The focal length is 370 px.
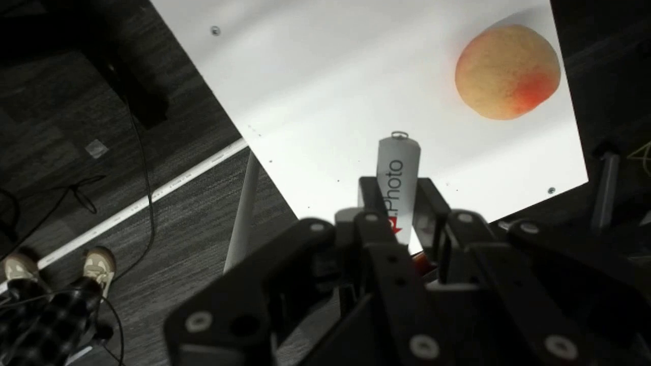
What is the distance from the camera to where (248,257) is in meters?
0.103

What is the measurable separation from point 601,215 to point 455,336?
1436mm

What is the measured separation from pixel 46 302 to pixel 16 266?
163 millimetres

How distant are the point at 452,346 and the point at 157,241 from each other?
1.468 m

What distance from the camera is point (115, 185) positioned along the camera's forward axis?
4.154ft

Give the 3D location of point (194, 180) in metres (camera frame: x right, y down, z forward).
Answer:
(-0.449, -0.015, 1.264)

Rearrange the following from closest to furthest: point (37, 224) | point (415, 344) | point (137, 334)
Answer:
point (415, 344)
point (37, 224)
point (137, 334)

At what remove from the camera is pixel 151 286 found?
4.828 feet

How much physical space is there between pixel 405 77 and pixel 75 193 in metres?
1.303

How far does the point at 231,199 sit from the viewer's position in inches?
51.21

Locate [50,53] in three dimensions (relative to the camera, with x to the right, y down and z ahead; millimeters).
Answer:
(-624, -296, 841)

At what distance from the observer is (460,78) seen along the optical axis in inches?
12.29

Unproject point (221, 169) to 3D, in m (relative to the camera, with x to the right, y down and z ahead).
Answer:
(-0.354, -0.052, 1.248)

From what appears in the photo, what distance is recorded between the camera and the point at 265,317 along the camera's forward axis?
0.084 m

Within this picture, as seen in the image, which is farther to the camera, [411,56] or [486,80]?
[411,56]

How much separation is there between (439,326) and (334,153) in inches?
12.19

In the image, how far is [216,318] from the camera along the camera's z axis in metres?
0.082

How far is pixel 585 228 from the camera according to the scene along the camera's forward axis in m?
1.329

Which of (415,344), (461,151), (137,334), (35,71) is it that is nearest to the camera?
(415,344)

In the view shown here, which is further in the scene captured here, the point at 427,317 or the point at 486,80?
the point at 486,80

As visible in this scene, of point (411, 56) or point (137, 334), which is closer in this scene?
point (411, 56)

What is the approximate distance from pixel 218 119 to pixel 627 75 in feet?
4.076

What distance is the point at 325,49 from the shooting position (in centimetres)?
32.9
